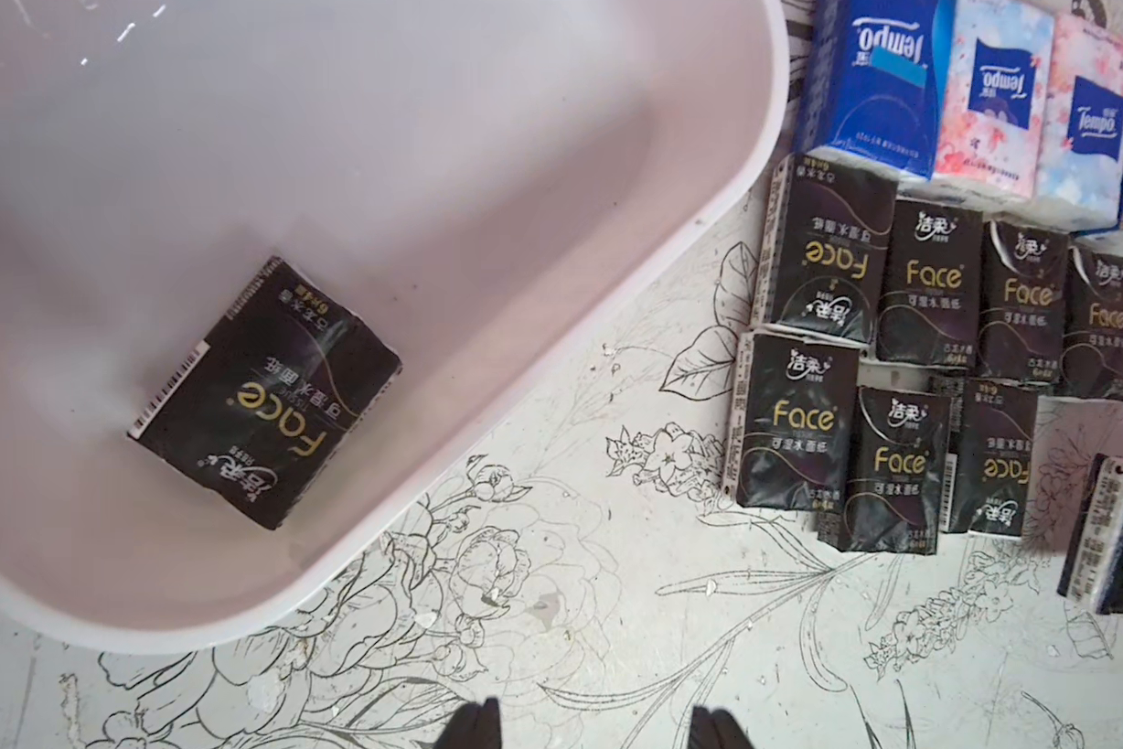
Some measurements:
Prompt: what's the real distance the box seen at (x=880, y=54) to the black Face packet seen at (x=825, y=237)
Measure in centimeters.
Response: 6.5

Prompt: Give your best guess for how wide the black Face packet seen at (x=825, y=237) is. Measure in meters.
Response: 0.047

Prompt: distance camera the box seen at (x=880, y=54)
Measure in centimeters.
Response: 22.8

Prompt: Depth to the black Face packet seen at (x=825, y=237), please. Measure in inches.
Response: 9.2

